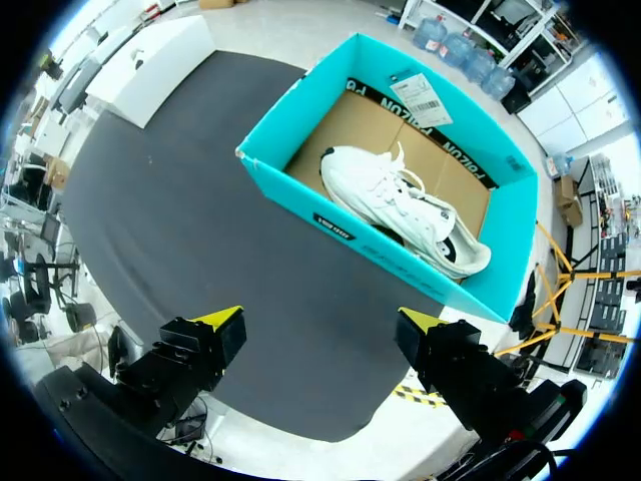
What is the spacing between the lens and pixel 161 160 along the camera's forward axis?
33.6 centimetres

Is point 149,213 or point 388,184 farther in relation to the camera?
point 149,213

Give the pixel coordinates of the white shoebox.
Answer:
[161,54]

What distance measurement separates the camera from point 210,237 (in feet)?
1.081

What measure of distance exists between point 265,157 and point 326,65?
0.509 feet

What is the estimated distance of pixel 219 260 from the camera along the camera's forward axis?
1.073ft

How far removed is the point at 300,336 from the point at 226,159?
1.104 feet

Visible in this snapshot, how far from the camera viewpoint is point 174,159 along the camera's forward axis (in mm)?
338

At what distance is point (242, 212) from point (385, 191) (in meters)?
0.227

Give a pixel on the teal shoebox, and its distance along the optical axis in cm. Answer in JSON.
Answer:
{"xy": [300, 190], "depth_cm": 19.5}

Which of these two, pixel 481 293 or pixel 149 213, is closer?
pixel 481 293

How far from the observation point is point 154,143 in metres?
0.338

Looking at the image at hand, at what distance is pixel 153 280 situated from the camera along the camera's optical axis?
31.2 centimetres

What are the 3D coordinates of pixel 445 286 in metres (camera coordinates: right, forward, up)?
(0.144, 0.211, -0.058)

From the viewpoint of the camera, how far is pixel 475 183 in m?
0.364

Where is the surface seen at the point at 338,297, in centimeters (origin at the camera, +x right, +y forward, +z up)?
(2.8, 33.4, -10.0)

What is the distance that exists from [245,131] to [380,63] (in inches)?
10.83

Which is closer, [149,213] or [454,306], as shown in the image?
[454,306]

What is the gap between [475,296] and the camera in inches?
11.12
